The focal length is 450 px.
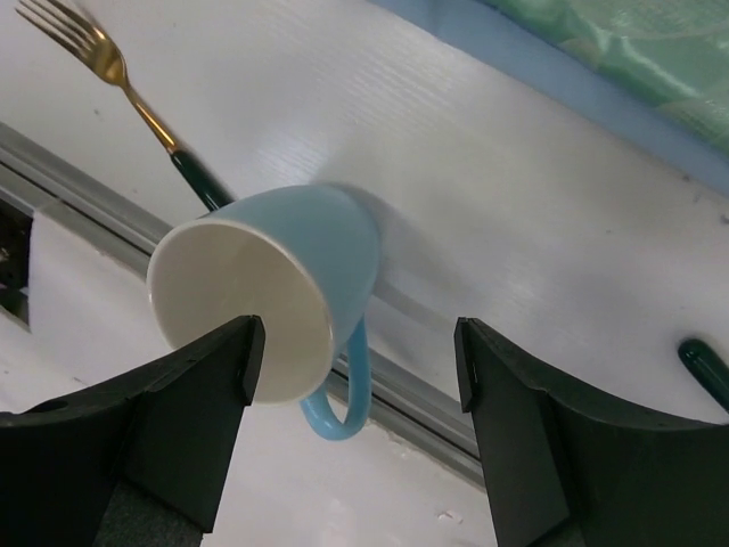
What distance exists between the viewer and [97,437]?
67mm

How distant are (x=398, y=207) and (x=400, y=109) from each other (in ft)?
0.167

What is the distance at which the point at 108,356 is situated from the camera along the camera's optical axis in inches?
14.23

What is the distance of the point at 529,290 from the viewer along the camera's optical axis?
0.241 meters

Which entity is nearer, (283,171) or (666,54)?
(666,54)

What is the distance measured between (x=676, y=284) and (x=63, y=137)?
376 millimetres

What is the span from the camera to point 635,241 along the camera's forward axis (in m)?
0.215

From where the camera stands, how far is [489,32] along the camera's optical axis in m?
0.193

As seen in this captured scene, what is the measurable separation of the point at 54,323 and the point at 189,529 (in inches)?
13.73

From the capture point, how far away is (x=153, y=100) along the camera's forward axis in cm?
26.3

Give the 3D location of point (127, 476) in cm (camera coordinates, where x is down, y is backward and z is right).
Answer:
(3.5, -7.5, -4.2)

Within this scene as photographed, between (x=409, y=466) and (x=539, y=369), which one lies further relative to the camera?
(x=409, y=466)

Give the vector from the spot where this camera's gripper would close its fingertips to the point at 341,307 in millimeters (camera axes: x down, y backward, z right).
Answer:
(-5, -24, -7)

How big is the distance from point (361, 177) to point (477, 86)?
0.245 ft

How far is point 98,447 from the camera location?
67mm

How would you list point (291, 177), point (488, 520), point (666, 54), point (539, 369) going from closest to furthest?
point (539, 369) → point (666, 54) → point (291, 177) → point (488, 520)

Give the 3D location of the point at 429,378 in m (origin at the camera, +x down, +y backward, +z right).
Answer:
(0.069, -0.283, 0.035)

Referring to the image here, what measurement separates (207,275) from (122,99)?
0.499 feet

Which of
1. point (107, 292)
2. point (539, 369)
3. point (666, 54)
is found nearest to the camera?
point (539, 369)

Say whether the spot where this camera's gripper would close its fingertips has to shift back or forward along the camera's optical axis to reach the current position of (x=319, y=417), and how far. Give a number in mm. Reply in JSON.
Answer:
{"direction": "forward", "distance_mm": 45}

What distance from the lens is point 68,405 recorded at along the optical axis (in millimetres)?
78

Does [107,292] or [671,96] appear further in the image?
[107,292]

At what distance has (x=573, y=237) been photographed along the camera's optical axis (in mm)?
223

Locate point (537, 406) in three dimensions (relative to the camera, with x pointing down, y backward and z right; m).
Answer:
(0.025, -0.081, 0.029)

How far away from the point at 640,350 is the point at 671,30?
0.152 metres

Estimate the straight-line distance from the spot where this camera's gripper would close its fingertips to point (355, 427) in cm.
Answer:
8.1

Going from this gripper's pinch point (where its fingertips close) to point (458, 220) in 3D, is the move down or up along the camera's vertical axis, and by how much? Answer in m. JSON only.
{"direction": "up", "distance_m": 0.045}
